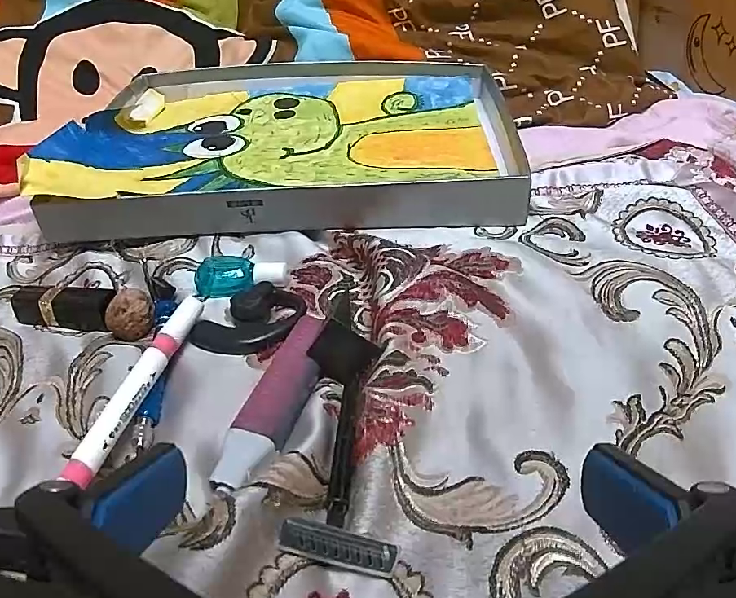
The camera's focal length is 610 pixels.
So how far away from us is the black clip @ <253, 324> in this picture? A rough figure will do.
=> about 36 centimetres
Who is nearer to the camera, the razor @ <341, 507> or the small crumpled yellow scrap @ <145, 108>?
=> the razor
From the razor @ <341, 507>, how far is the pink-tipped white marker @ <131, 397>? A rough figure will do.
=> about 13 centimetres
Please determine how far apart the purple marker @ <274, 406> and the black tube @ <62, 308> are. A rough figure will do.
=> about 19 centimetres
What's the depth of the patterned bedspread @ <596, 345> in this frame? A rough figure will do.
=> about 33 centimetres
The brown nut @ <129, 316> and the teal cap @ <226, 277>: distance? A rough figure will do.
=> about 7 centimetres
